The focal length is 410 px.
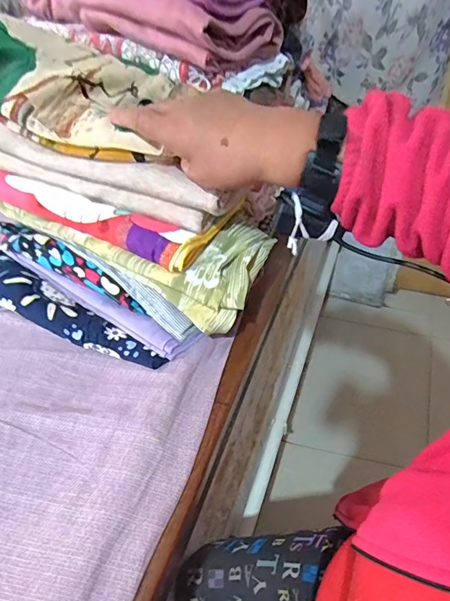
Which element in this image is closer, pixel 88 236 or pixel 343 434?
pixel 88 236

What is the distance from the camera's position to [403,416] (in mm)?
1190

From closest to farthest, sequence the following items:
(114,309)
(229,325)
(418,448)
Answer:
1. (229,325)
2. (114,309)
3. (418,448)

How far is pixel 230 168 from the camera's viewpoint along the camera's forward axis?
0.423 meters

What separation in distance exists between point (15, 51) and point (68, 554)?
493 mm

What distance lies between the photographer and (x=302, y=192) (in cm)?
41.7

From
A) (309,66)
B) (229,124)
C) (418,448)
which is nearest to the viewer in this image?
(229,124)

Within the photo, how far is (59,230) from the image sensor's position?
21.19 inches

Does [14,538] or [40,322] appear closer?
[14,538]

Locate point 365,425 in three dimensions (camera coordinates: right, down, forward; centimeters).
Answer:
(44.3, 39.7, 118.4)

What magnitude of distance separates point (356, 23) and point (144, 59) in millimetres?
844

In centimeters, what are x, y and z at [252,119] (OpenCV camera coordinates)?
(3.2, -14.5, 41.6)

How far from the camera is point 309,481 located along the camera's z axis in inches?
41.90

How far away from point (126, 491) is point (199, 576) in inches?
9.65

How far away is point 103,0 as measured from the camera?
60.8 centimetres

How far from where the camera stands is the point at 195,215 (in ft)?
1.609

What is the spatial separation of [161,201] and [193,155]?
0.076 metres

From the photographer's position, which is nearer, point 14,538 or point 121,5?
point 14,538

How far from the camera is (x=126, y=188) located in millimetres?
505

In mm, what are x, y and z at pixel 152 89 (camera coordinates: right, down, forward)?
(-68, -215, 566)

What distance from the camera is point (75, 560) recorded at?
0.327 meters

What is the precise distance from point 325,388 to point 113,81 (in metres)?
1.008

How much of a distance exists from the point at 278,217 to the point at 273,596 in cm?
46.0
